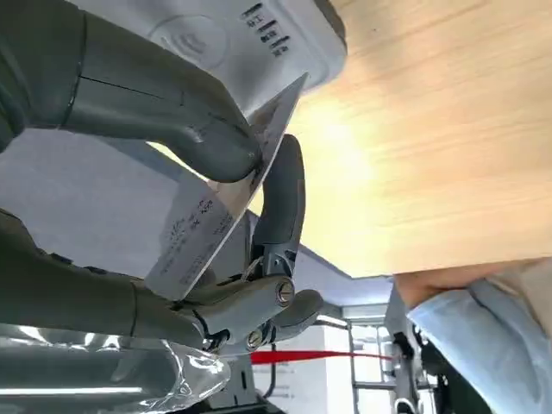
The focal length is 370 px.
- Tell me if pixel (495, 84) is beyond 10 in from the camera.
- No
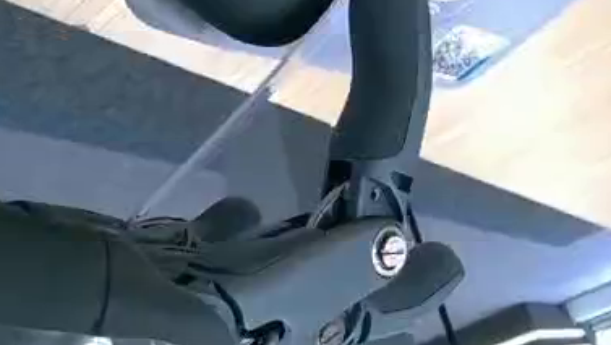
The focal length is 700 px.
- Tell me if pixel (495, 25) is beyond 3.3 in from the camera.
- Yes
